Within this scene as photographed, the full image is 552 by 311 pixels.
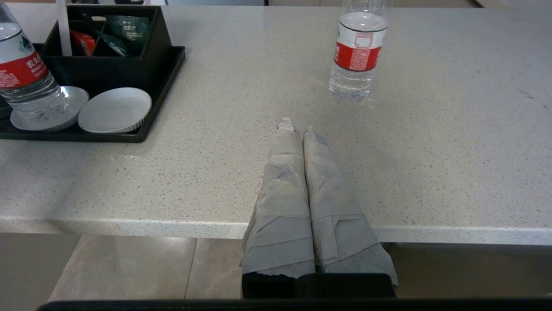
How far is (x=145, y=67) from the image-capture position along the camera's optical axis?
1.407 feet

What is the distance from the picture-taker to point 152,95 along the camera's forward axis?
1.472 ft

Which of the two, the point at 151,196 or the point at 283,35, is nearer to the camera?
the point at 151,196

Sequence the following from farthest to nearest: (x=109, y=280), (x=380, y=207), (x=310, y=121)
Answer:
1. (x=109, y=280)
2. (x=310, y=121)
3. (x=380, y=207)

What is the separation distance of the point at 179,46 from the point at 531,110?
61.1cm

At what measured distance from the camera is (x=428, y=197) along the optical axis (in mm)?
334

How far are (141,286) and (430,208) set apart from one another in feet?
3.534

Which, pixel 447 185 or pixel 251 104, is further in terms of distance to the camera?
pixel 251 104

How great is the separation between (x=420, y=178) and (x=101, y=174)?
41.0 cm

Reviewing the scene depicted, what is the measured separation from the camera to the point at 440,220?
31.5cm

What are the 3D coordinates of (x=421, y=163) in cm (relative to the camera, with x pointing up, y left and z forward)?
(-1.0, -19.3, 36.6)

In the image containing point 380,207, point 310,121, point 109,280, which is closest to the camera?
point 380,207

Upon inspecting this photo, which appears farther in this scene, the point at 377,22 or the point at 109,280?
the point at 109,280

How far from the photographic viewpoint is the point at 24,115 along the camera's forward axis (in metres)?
0.391

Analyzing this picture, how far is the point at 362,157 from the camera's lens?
37.2cm

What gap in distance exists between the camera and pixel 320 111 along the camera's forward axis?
16.92 inches

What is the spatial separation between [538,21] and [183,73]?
0.794 metres

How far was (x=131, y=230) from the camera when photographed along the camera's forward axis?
0.325m

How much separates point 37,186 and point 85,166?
0.185 feet

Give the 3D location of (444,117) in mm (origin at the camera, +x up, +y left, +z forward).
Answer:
(60, -260, 423)

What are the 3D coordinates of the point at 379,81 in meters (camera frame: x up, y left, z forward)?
(0.129, -0.179, 0.477)

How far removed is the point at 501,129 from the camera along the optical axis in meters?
0.406

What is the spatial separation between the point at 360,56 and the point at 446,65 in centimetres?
22.9
